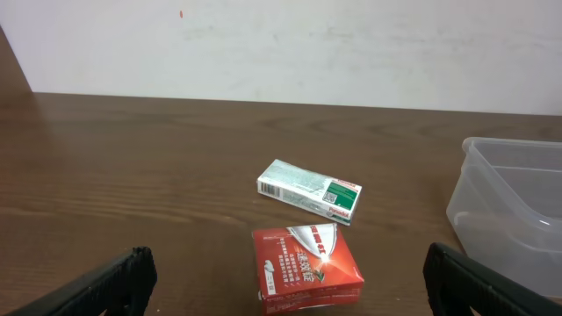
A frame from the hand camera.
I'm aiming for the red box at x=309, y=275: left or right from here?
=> right
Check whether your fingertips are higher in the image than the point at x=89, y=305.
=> yes
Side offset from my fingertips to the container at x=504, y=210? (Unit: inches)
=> right 7.4 in
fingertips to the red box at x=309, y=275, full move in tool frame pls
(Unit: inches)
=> right 0.9 in / down 4.6 in / forward 3.8 in
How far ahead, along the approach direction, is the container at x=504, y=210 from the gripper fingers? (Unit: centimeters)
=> approx. 12.5 cm
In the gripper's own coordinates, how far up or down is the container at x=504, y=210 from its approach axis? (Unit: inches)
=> down 2.8 in
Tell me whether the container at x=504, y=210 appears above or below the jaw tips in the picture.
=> above
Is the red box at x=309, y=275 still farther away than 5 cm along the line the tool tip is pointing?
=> yes
